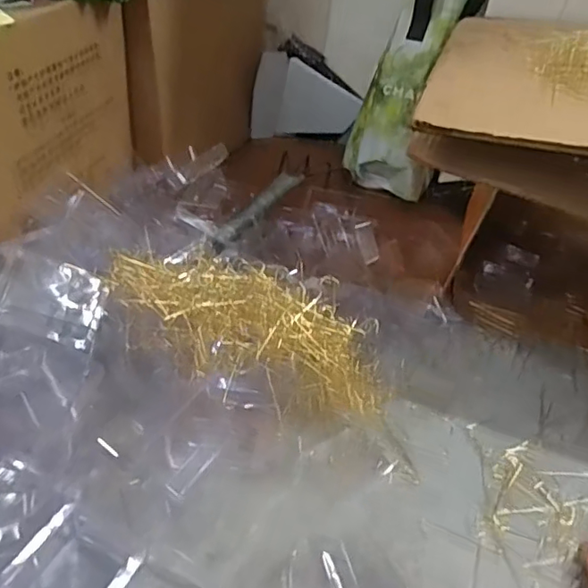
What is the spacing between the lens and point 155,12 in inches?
26.04

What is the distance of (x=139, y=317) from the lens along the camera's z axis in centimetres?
48.2

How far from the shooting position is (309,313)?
0.501m

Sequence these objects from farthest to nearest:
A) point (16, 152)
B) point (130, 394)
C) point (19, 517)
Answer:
point (16, 152) → point (130, 394) → point (19, 517)

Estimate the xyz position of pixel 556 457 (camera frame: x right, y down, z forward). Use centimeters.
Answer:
(23.5, 14.6, 52.4)

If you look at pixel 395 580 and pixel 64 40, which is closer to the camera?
pixel 395 580

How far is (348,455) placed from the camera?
495 millimetres

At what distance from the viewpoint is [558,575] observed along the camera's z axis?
437mm

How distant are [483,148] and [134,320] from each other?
0.343 meters

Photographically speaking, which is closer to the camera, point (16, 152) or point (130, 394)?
point (130, 394)

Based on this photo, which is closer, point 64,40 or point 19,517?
point 19,517

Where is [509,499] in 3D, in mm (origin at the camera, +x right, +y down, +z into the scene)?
(178, 171, 483)

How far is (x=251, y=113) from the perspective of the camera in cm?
97.1

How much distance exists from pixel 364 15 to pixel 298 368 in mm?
668

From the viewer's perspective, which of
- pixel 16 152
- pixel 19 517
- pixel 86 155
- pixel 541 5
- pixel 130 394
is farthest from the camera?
pixel 541 5

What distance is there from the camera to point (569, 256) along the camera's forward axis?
80.7 centimetres

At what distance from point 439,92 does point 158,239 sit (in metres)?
0.335

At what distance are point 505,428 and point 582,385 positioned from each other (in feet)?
0.373

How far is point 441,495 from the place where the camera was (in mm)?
478

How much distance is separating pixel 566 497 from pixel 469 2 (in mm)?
630

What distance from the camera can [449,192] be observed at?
0.883 metres

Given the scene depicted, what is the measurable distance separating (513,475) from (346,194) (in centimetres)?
49.6

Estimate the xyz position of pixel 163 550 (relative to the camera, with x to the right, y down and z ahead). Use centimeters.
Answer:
(-9.7, 18.8, 41.5)
